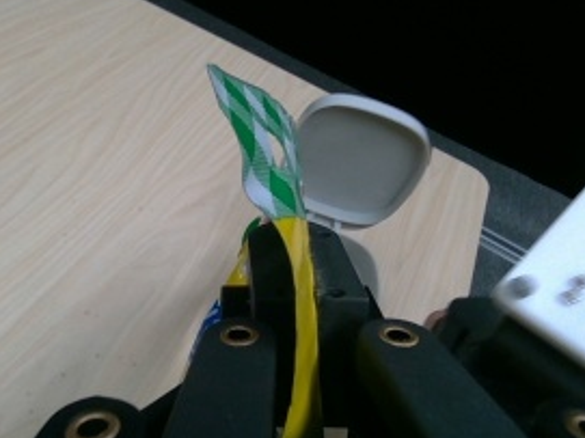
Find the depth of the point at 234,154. Depth: 45.1cm.
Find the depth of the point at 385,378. Depth: 6.5cm.
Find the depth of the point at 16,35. Depth: 46.6cm.
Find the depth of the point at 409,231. Depth: 45.8cm.
